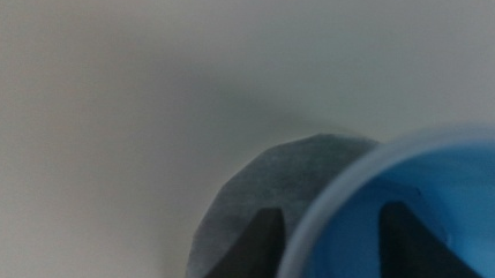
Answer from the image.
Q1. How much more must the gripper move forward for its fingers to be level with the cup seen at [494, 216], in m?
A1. 0.049 m.

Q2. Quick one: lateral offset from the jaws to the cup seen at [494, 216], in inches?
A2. Right: 2.1 in.

